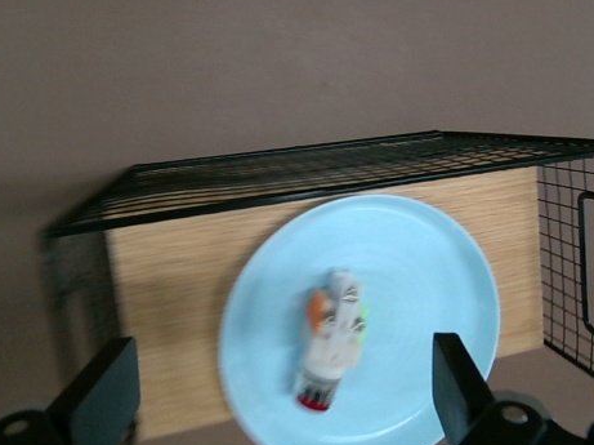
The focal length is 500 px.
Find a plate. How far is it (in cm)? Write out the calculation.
Pixel: (423, 271)
Edges: (220, 328), (498, 328)
Size in pixels = 498 - 220 = 278 px
Real size ≈ 18.9 cm
Depth = focal length × real size / size in pixels = 500 × 18.9 / 278 = 34.0 cm
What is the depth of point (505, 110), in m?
0.53
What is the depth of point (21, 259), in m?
0.43
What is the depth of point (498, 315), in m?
0.34
